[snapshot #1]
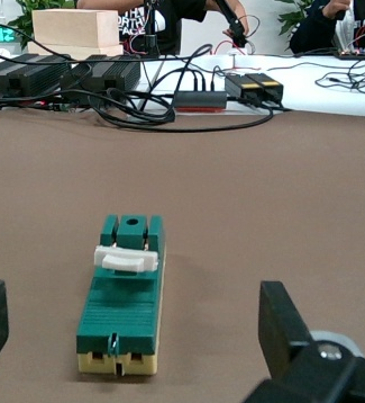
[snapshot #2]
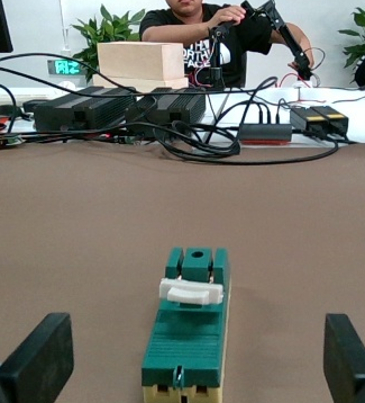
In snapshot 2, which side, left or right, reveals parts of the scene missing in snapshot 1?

Left

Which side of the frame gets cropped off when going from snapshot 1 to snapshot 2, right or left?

Right

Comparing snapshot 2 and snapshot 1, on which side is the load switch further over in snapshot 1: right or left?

Left

